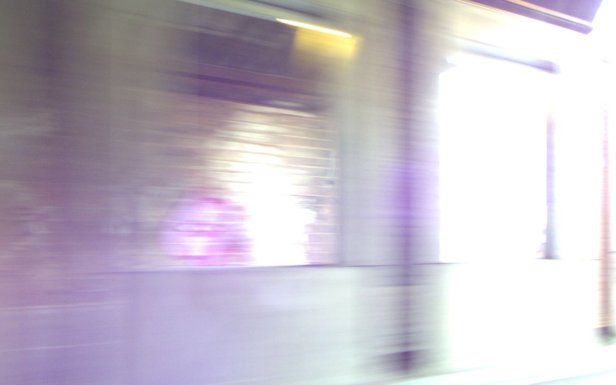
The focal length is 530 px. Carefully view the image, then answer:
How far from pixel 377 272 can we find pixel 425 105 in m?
1.76

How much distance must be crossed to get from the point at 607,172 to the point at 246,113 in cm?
702

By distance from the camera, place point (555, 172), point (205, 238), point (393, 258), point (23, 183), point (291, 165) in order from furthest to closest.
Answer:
1. point (291, 165)
2. point (205, 238)
3. point (555, 172)
4. point (393, 258)
5. point (23, 183)

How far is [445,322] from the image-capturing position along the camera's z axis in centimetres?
539

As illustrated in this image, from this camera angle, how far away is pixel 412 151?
18.0ft

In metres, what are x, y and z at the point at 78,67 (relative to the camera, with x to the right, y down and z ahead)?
(-1.74, -0.91, 4.32)

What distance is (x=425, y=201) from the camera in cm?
548

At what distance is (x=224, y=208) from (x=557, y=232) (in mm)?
6674

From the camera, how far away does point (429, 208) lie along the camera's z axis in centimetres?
545

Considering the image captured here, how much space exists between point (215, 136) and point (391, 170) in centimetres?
637

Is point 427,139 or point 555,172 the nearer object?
point 427,139

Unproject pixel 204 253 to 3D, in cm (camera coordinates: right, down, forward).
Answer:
(-204, 117, 1086)

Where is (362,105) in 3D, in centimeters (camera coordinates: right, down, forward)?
(52, -80, 510)

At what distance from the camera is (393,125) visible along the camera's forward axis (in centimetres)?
537

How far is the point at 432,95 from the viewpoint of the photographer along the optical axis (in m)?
5.50

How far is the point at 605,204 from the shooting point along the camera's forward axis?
687 cm

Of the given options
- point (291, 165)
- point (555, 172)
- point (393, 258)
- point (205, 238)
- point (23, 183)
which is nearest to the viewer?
point (23, 183)

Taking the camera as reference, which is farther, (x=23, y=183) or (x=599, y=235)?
(x=599, y=235)

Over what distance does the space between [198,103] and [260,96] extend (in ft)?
4.43

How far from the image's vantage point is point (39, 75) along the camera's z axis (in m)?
4.04

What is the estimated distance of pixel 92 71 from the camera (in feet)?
14.3

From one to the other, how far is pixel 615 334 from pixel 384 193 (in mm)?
3989

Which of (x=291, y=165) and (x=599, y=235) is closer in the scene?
(x=599, y=235)
